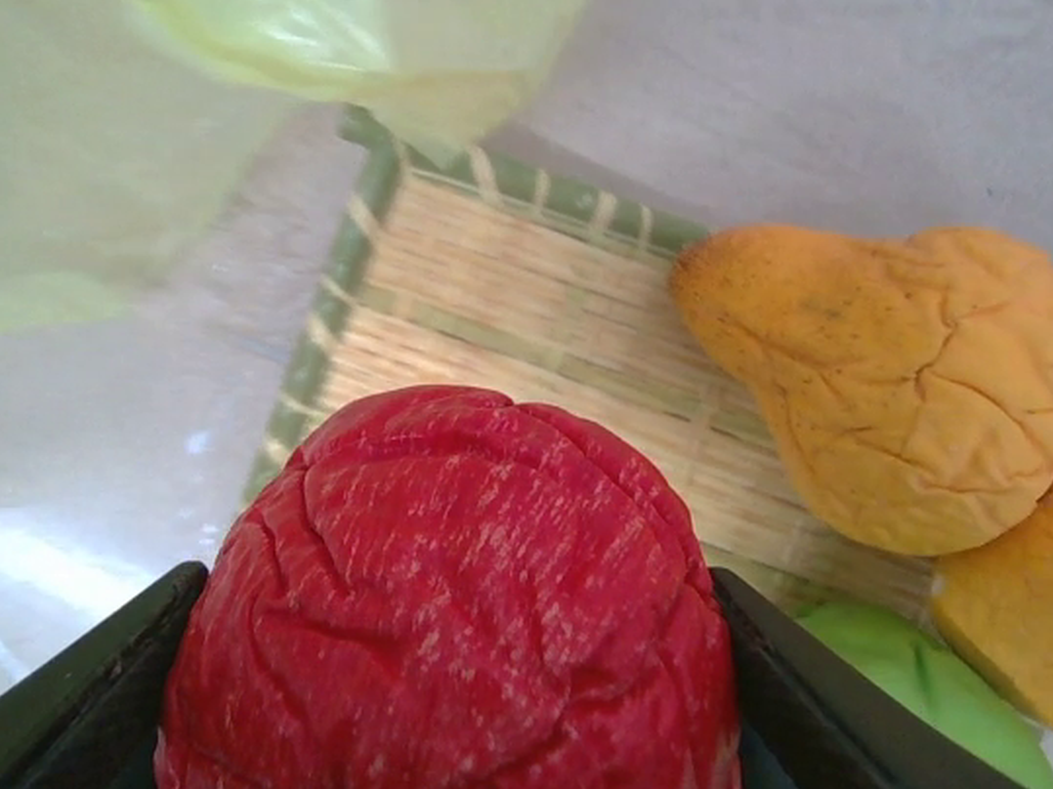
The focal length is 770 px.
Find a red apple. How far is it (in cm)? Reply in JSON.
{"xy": [450, 606], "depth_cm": 7.0}
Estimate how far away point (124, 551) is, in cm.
21.7
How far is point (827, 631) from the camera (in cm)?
16.0
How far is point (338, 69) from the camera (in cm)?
21.5
